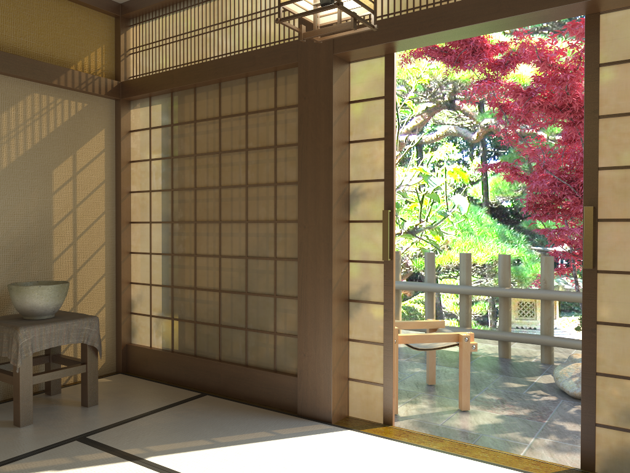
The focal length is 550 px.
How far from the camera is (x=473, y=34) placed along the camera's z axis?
2.93 m

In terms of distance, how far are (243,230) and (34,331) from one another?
56.6 inches

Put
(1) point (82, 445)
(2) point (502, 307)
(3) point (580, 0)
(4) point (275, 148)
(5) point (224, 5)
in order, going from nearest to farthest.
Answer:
(3) point (580, 0)
(1) point (82, 445)
(4) point (275, 148)
(5) point (224, 5)
(2) point (502, 307)

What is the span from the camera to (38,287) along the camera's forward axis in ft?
11.1

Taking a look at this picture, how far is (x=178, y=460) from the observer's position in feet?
9.06

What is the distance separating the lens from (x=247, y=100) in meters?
3.78

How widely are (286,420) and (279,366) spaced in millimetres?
403

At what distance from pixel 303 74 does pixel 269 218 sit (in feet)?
3.15

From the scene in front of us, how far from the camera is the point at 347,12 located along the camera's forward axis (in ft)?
5.21

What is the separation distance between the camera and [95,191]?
433 cm

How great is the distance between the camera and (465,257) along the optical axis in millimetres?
5656

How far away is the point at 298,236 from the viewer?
3.43 metres

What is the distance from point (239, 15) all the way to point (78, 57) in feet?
4.46

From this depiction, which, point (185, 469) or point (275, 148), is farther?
point (275, 148)

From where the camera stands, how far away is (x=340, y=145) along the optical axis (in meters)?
3.35

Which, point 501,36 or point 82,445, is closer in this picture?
point 82,445

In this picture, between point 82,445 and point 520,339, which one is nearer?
point 82,445

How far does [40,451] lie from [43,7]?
3046 millimetres

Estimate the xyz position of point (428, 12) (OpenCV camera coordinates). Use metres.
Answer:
(0.61, -1.20, 2.93)

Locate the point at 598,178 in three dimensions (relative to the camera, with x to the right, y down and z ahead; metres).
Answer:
(1.38, -0.28, 2.65)

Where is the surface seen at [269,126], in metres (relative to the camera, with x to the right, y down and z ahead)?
(-0.30, -0.74, 3.67)

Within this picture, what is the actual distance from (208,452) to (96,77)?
2972 mm

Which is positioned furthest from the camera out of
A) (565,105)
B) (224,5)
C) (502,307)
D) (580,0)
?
(502,307)
